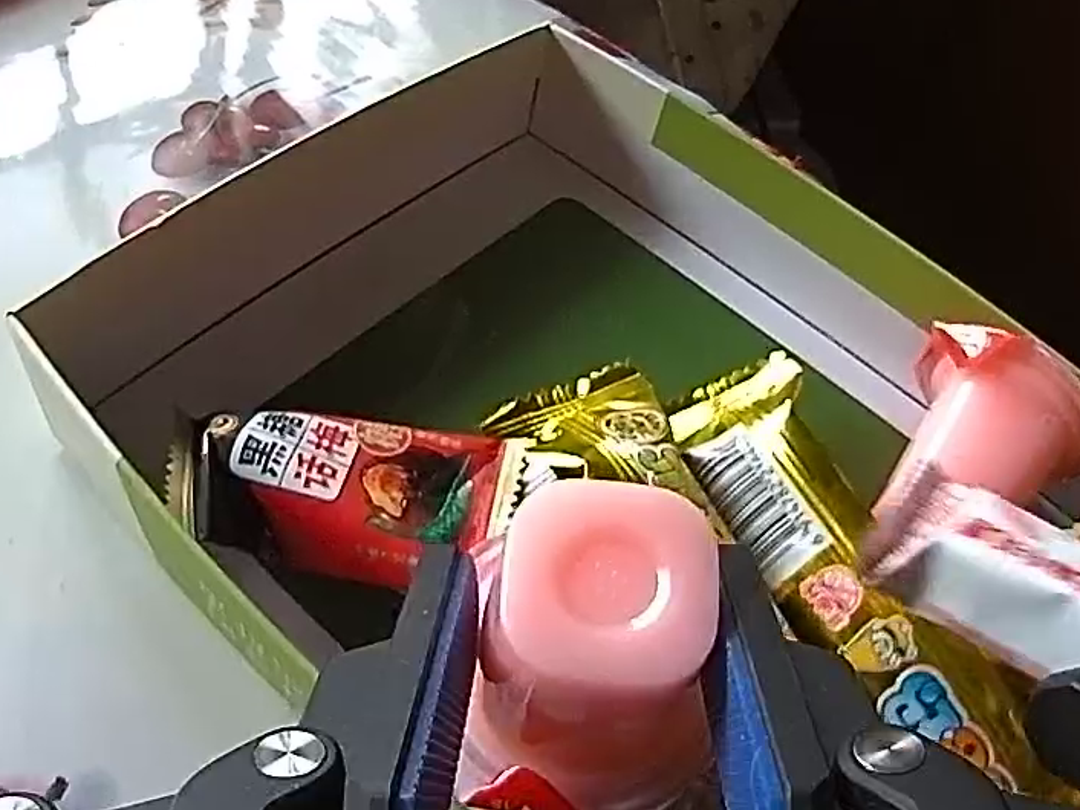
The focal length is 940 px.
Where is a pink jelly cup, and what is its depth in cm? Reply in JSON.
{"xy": [605, 595], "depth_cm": 10.0}
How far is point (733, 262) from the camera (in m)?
0.23
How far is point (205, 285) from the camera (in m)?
0.18
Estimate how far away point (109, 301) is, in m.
0.16
